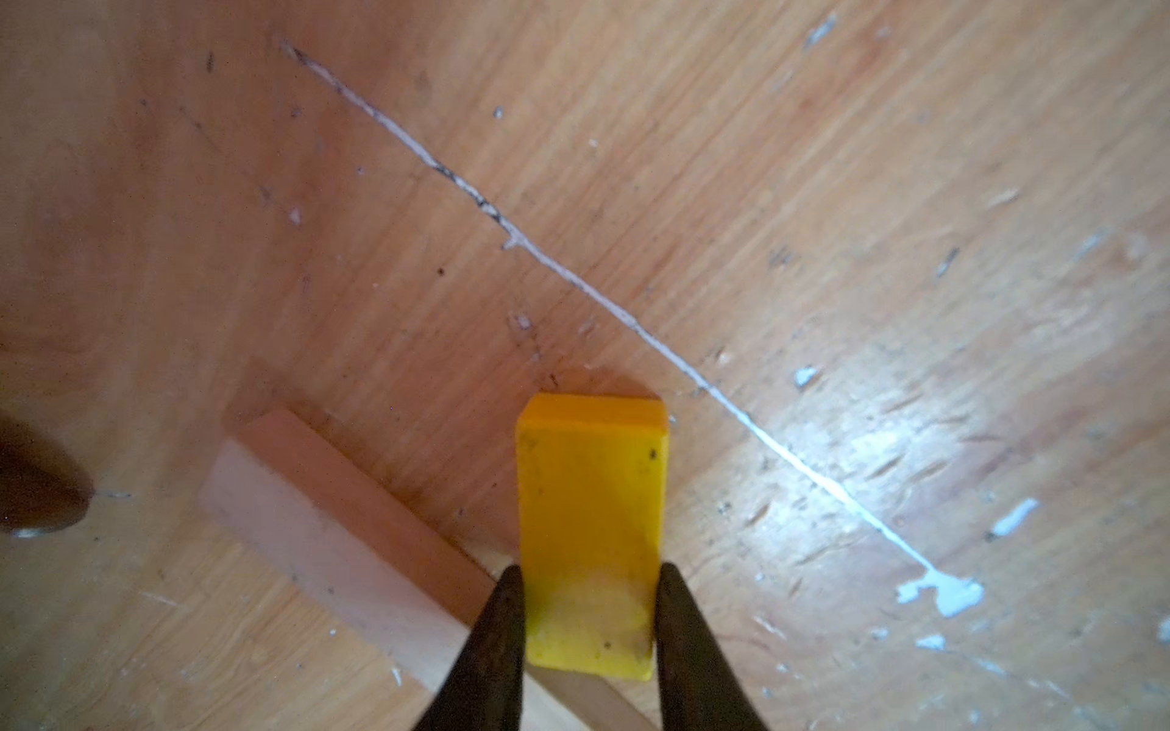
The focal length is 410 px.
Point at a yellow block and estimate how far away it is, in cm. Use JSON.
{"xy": [591, 443], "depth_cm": 7.6}
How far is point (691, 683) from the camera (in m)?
0.06
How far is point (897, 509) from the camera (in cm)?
8.6
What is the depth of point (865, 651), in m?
0.10
